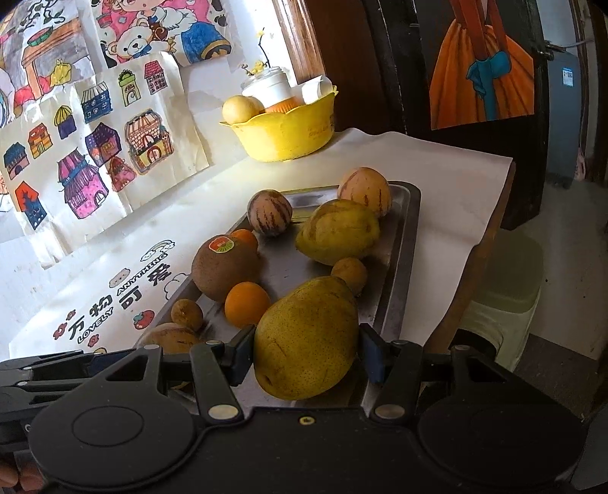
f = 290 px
How wide is the green pear seen at (304, 345) where the fingers would close on it? A rough figure will do.
=> The real-world width of the green pear seen at (304, 345) is close to 2 in.
Between the yellow bowl and the metal tray, which is nearer the lens?
=> Comparing how far the metal tray and the yellow bowl are from the camera, the nearer is the metal tray.
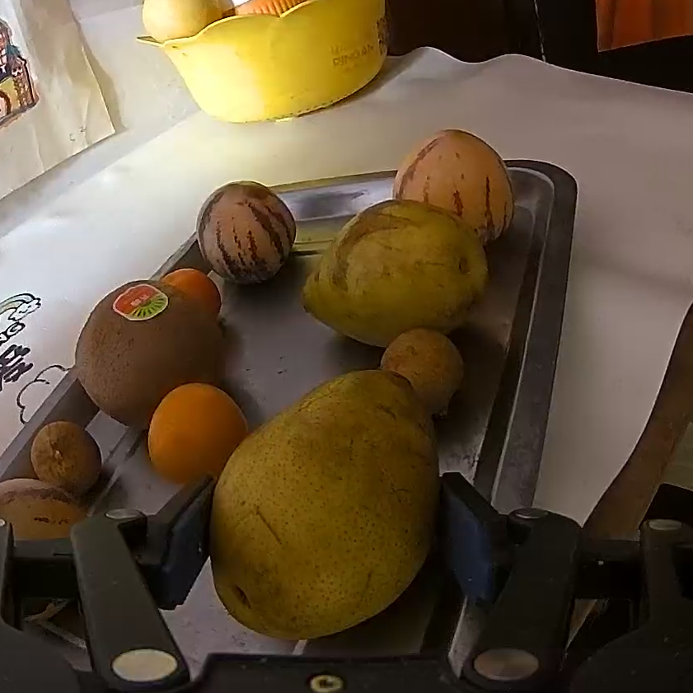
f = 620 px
Between the green pear seen at (321, 517) and the sticker seen at (143, 302), which is nearer the lens?
=> Comparing how far the sticker seen at (143, 302) and the green pear seen at (321, 517) are from the camera, the nearer is the green pear.
